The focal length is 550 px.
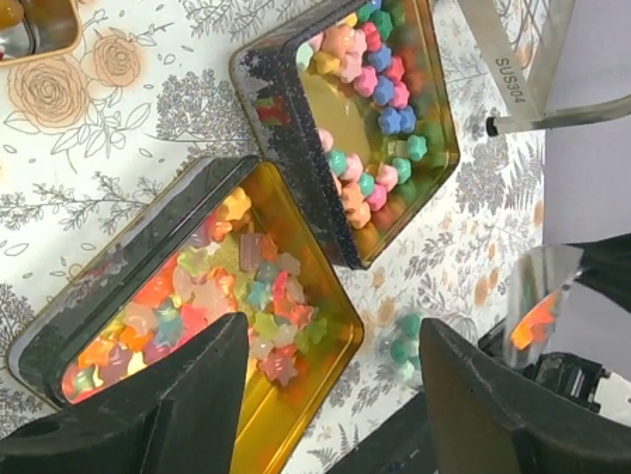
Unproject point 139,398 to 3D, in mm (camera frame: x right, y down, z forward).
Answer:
(-28, 26, 88)

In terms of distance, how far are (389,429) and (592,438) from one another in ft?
1.72

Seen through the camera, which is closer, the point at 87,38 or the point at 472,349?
the point at 472,349

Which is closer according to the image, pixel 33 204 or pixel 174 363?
pixel 174 363

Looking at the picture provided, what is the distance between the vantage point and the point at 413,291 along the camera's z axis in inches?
22.37

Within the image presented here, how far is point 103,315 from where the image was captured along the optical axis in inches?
10.10

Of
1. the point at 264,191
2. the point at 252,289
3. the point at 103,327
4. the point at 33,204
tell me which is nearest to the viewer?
the point at 103,327

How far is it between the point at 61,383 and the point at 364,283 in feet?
1.00

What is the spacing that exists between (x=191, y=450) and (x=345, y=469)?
0.45 meters

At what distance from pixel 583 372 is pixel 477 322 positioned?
0.14m

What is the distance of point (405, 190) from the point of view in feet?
1.60

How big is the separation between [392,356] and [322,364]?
0.14 metres

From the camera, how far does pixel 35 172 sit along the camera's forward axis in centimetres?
27.7

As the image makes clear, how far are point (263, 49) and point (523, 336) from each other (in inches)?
9.19

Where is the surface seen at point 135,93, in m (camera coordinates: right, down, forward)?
(-0.100, -0.080, 0.314)

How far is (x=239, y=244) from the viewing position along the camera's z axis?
37.4 centimetres

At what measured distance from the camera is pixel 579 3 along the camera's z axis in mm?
796

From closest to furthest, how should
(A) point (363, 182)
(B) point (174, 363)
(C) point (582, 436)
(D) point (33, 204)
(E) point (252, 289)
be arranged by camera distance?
(C) point (582, 436), (B) point (174, 363), (D) point (33, 204), (E) point (252, 289), (A) point (363, 182)

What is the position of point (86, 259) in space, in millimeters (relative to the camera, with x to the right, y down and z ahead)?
(-123, 12, 300)

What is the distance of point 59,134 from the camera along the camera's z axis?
0.932 ft

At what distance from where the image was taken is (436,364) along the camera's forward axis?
0.12 m

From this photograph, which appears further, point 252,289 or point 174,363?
point 252,289

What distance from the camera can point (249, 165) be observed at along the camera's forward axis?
31.4cm
